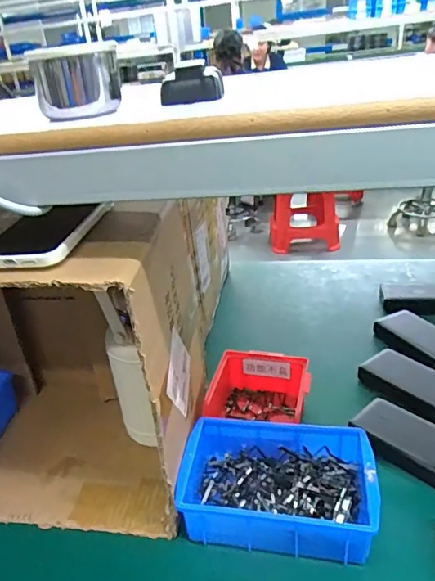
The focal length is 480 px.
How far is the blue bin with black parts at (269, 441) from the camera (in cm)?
53.5
